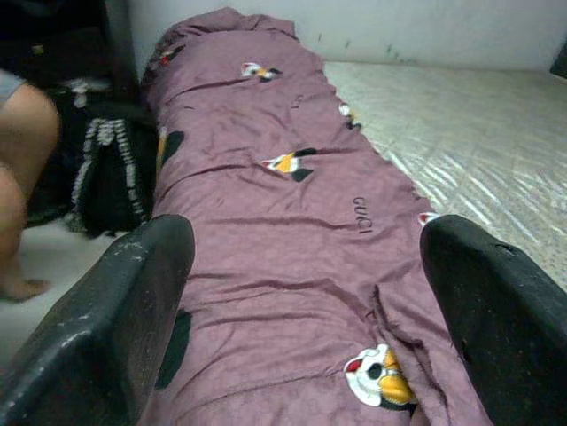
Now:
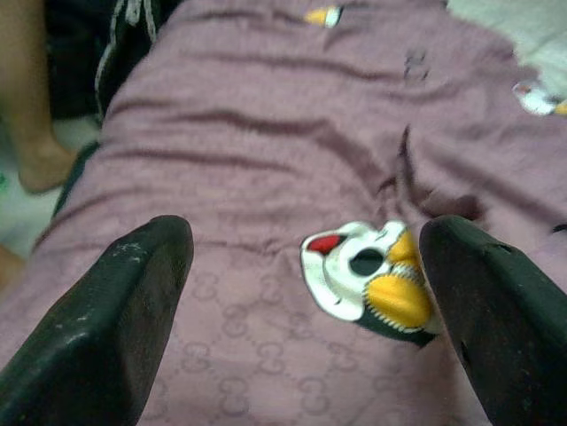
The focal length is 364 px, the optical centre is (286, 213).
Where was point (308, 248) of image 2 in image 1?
[347, 370]
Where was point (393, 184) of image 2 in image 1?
[373, 313]
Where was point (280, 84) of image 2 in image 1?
[286, 243]
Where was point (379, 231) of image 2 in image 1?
[375, 350]
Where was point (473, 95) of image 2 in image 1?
[398, 232]
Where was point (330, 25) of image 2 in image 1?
[293, 171]
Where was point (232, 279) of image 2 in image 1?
[320, 398]
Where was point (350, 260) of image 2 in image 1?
[367, 372]
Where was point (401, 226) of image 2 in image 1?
[386, 347]
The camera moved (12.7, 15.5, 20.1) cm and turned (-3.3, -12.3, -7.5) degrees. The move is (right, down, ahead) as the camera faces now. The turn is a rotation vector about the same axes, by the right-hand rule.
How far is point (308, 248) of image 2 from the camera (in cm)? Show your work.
In image 1: (347, 370)
Lens distortion: small
Corrected for the turn = (347, 370) rotated by (3.3, 12.3, 7.5) degrees = (408, 365)
Parallax in y = 365 - 248 = 117 px
Pixels from centre = 365 - 213 = 152 px
Depth = (focal length * move down - pixels from centre * move ahead) / parallax = (364 * 15.5 - 152 * 20.1) / 117 = (5642 - 3055.2) / 117 = 2586.8 / 117 = 22.1 cm
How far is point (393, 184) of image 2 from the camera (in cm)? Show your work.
In image 1: (373, 313)
Lens distortion: small
Corrected for the turn = (373, 313) rotated by (3.3, 12.3, 7.5) degrees = (445, 314)
Parallax in y = 314 - 184 = 130 px
Pixels from centre = 314 - 213 = 101 px
Depth = (focal length * move down - pixels from centre * move ahead) / parallax = (364 * 15.5 - 101 * 20.1) / 130 = (5642 - 2030.1) / 130 = 3611.9 / 130 = 27.8 cm
